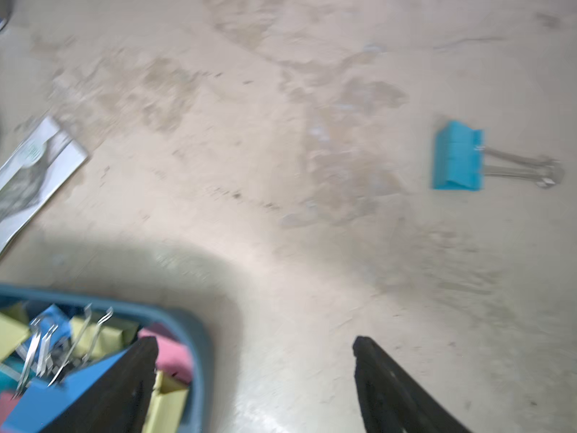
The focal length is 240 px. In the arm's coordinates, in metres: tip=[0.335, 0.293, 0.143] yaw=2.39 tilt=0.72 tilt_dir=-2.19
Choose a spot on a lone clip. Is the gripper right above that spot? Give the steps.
Lone clip: at (459, 159)
Spot straight below the gripper: (273, 312)
Error right in the image ~ 0.157 m
Error up in the image ~ 0.119 m
Image right, in the arm's axes = (cos(yaw), sin(yaw)) = (cos(2.39), sin(2.39)) = (-0.731, 0.683)
Image up, in the arm's axes = (-sin(yaw), cos(yaw)) = (-0.683, -0.731)
Move = error right * image right + error up * image up = 0.157 * (-0.731, 0.683) + 0.119 * (-0.683, -0.731) = (-0.196, 0.020) m
Target = tip + move = (0.335, 0.293) + (-0.196, 0.020) = (0.139, 0.313) m
Distance to move = sqrt((-0.196)**2 + 0.020**2) = 0.197 m
Lined up (within 0.02 m)? 0.197 >= 0.02, so no
